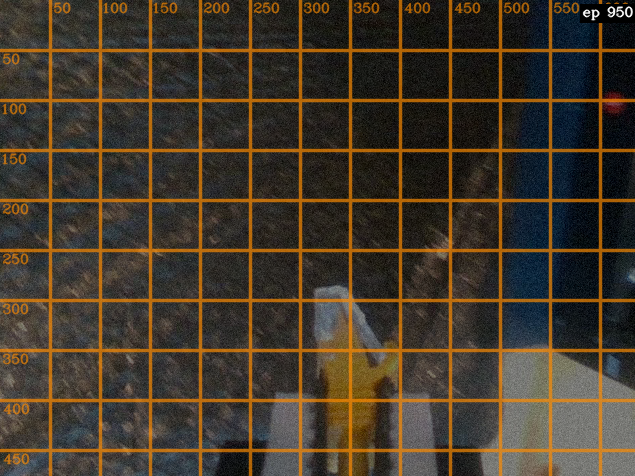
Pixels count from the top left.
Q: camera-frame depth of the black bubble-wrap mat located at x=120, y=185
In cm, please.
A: approximately 29.6 centimetres
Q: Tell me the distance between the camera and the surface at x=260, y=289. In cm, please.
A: approximately 33.3 centimetres
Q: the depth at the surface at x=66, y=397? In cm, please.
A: approximately 30.5 centimetres
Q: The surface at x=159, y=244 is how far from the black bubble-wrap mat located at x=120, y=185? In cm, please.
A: approximately 2.7 centimetres
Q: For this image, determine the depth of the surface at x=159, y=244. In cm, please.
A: approximately 30.8 centimetres
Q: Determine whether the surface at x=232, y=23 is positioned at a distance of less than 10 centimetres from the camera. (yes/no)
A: no
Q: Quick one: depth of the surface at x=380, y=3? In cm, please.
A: approximately 32.7 centimetres
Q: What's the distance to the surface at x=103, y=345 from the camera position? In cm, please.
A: approximately 30.7 centimetres
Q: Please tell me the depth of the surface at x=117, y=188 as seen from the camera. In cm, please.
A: approximately 29.6 centimetres
